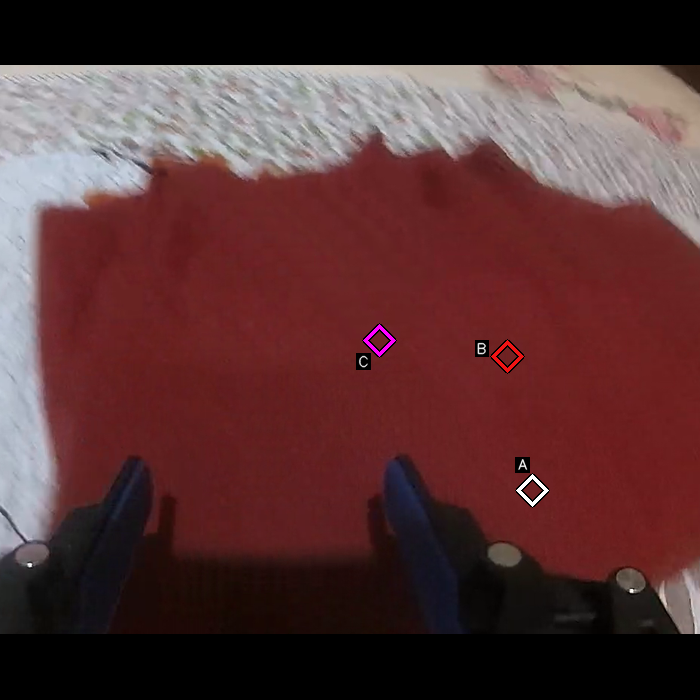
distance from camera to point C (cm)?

22.5

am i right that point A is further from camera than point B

nope

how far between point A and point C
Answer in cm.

10.5

